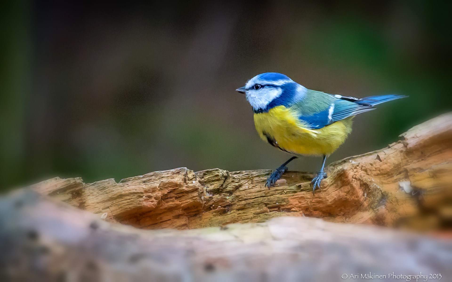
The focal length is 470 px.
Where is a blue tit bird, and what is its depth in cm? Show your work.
Location: (302, 118)
Edge pixels: (236, 90), (402, 97)
Size in the image = √((402 - 236)² + (97 - 90)²) = 166 px
Actual size ≈ 10.7 cm
Distance from the camera = focal length · actual size / size in the image = 470 · 10.7 / 166 = 30.3 cm
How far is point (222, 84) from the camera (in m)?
0.379
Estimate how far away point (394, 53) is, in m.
0.333
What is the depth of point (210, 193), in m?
0.273
